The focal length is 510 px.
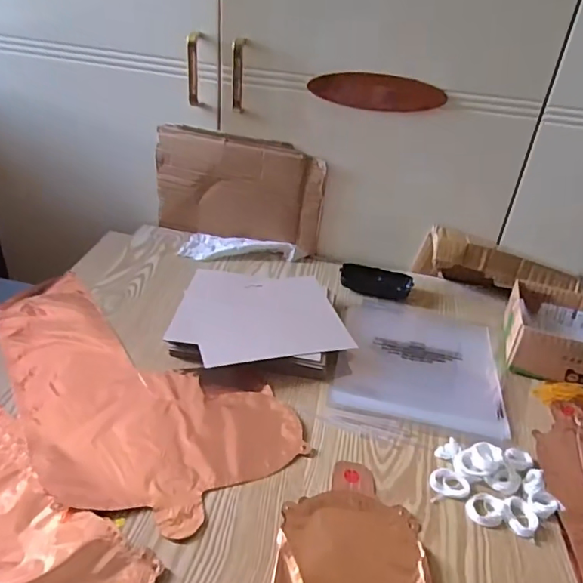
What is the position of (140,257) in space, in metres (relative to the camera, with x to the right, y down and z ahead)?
(-0.247, -0.055, 0.839)

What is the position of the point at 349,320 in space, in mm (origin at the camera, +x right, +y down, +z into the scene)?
(82, 42, 733)

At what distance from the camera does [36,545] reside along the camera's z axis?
425mm

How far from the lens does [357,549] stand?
0.449m

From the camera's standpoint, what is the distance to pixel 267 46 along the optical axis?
76.2 cm

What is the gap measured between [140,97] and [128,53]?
189mm

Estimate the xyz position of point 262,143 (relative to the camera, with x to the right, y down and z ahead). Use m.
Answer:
(-0.046, -0.232, 0.808)

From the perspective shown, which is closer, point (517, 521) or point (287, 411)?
point (517, 521)

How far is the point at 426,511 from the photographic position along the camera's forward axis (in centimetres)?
48.6

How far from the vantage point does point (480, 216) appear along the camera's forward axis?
832 mm

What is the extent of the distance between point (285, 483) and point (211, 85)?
1.937ft

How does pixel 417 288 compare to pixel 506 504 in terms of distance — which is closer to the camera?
pixel 506 504

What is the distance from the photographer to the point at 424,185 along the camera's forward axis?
83.1 cm

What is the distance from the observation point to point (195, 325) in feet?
2.129

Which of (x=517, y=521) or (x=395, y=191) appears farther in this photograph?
(x=395, y=191)

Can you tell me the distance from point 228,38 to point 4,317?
499mm

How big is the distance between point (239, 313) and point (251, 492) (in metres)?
0.256

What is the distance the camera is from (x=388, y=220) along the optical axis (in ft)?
2.829

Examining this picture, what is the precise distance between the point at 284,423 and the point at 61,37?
1025 mm

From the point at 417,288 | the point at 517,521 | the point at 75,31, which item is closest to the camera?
the point at 517,521

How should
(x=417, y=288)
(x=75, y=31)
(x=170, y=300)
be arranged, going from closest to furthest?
(x=170, y=300), (x=417, y=288), (x=75, y=31)

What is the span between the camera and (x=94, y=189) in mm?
1385

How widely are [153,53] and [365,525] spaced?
49.83 inches
